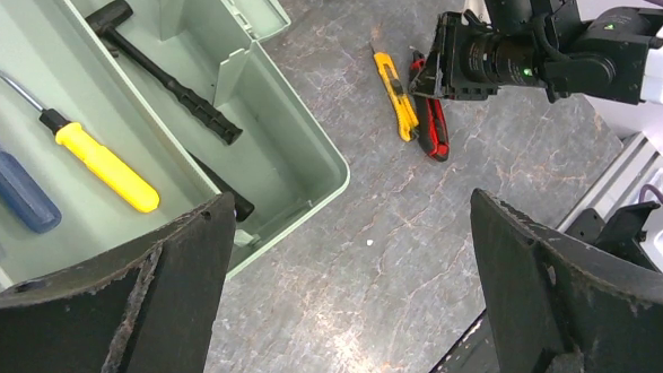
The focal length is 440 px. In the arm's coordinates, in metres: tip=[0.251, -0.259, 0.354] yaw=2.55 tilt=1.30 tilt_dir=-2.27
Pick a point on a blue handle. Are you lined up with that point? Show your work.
Blue handle: at (18, 193)
Where the gripper would land if lowered vertically: (242, 295)
Offset right in the picture ≈ -0.162 m
Offset up in the picture ≈ 0.045 m
Picture right, in the arm's axes = (cos(yaw), sin(yaw)) = (cos(2.55), sin(2.55)) = (-0.830, 0.558)
Picture up, in the arm's axes = (-sin(yaw), cos(yaw)) = (-0.558, -0.830)
Move = offset right × picture right + offset up × picture up = -0.162 × (-0.830, 0.558) + 0.045 × (-0.558, -0.830) = (0.109, -0.128) m
New position = tip + move = (0.251, -0.259) + (0.109, -0.128) = (0.360, -0.387) m
Length of the move = √(0.109² + (-0.128)²) = 0.168 m
Lined up (within 0.02 m)? 0.168 ≥ 0.02, so no
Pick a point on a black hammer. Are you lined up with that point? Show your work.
Black hammer: at (188, 97)
Where the gripper would land if lowered vertically: (242, 295)
Offset right in the picture ≈ -0.079 m
Offset up in the picture ≈ 0.199 m
Picture right, in the arm's axes = (cos(yaw), sin(yaw)) = (cos(2.55), sin(2.55)) = (-0.830, 0.558)
Picture up, in the arm's axes = (-sin(yaw), cos(yaw)) = (-0.558, -0.830)
Move = offset right × picture right + offset up × picture up = -0.079 × (-0.830, 0.558) + 0.199 × (-0.558, -0.830) = (-0.045, -0.209) m
New position = tip + move = (0.251, -0.259) + (-0.045, -0.209) = (0.206, -0.468) m
Length of the move = √((-0.045)² + (-0.209)²) = 0.214 m
Lined up (within 0.02 m)? 0.214 ≥ 0.02, so no
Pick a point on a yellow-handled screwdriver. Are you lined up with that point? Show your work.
Yellow-handled screwdriver: at (97, 162)
Where the gripper would land if lowered vertically: (242, 295)
Offset right in the picture ≈ -0.121 m
Offset up in the picture ≈ 0.071 m
Picture right, in the arm's axes = (cos(yaw), sin(yaw)) = (cos(2.55), sin(2.55)) = (-0.830, 0.558)
Picture up, in the arm's axes = (-sin(yaw), cos(yaw)) = (-0.558, -0.830)
Move = offset right × picture right + offset up × picture up = -0.121 × (-0.830, 0.558) + 0.071 × (-0.558, -0.830) = (0.061, -0.126) m
New position = tip + move = (0.251, -0.259) + (0.061, -0.126) = (0.312, -0.385) m
Length of the move = √(0.061² + (-0.126)²) = 0.140 m
Lined up (within 0.02 m)? 0.140 ≥ 0.02, so no
